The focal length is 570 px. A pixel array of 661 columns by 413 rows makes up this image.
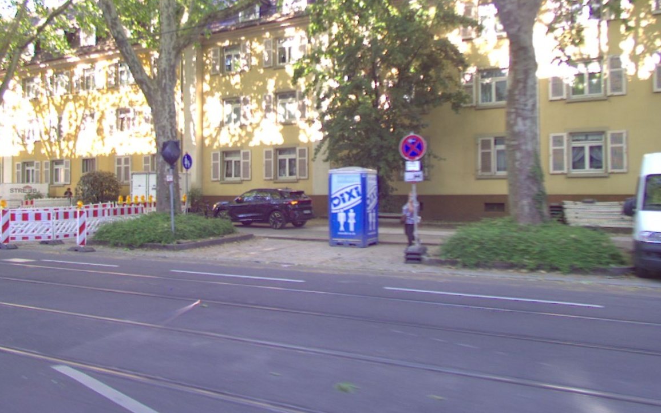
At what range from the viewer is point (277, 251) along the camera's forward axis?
1594cm

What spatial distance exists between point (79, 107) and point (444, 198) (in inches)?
939

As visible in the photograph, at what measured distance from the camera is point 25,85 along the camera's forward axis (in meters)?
37.7

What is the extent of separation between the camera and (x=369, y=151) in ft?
75.0

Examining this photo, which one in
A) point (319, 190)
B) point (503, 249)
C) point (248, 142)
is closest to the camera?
point (503, 249)

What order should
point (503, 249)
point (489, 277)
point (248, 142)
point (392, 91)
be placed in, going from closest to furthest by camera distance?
point (489, 277)
point (503, 249)
point (392, 91)
point (248, 142)

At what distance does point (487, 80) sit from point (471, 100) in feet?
3.46

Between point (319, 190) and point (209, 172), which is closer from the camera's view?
point (319, 190)

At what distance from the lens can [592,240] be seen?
39.0 ft

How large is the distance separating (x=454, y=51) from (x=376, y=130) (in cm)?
403

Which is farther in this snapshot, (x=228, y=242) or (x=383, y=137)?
(x=383, y=137)

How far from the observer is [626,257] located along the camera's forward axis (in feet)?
38.4

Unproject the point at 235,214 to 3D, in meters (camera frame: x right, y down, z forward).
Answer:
(-3.90, 0.30, 23.07)

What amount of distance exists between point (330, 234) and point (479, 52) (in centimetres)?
1109

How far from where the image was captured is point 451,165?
26037 mm

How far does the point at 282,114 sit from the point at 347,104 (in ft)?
19.6

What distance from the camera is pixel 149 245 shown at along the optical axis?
1600 cm

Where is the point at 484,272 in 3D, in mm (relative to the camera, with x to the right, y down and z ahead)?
(3025, 1269, 11943)

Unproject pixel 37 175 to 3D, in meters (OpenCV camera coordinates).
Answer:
(-19.96, -2.00, 36.85)

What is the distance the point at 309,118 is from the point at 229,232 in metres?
11.6

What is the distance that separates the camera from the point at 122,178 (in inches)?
1325

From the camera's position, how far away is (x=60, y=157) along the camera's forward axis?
3595 cm

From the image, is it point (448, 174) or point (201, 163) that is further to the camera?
point (201, 163)
